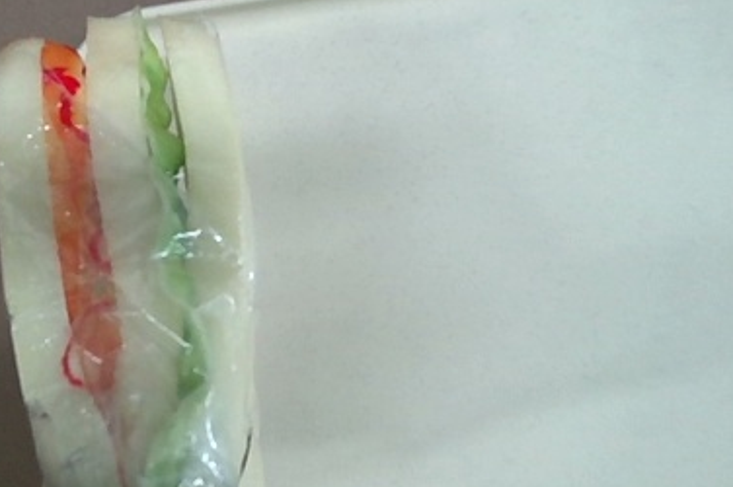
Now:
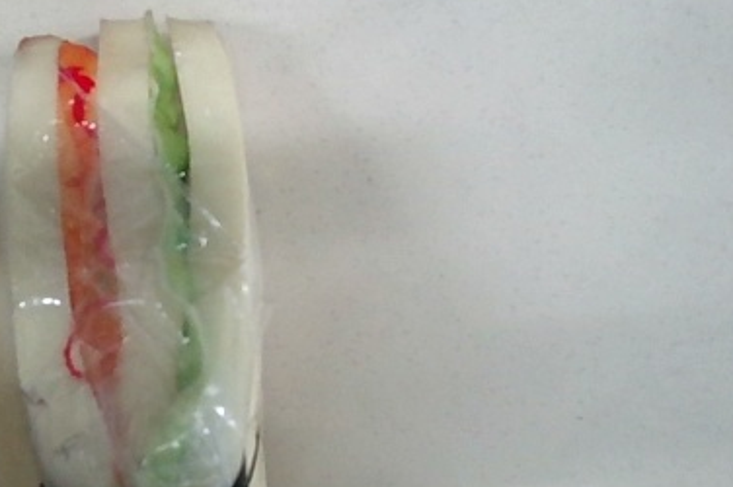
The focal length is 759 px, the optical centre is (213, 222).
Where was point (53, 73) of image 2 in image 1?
moved
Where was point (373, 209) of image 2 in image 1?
[416, 218]
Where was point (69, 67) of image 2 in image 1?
moved
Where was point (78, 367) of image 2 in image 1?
moved
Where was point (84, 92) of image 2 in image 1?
moved
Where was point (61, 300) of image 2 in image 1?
moved
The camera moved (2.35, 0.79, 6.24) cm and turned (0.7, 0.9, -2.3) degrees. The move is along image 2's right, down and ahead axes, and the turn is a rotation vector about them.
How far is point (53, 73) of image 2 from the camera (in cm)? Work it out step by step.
Match in image 1: it moved, so can't triangulate
Depth: about 13.3 cm
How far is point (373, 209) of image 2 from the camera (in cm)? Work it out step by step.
Match in image 1: (416, 218)
Lens distortion: small
Without the rotation = (416, 218) rotated by (-0.7, -0.9, 2.3) degrees = (403, 235)
Parallax in x = 403 - 373 = 30 px
Pixels from centre = 403 - 213 = 190 px
Depth = (focal length * move right - pixels from centre * move ahead) / parallax = (759 * 2.35 - 190 * 6.24) / 30 = (1783.65 - 1185.6) / 30 = 598.05 / 30 = 19.9 cm
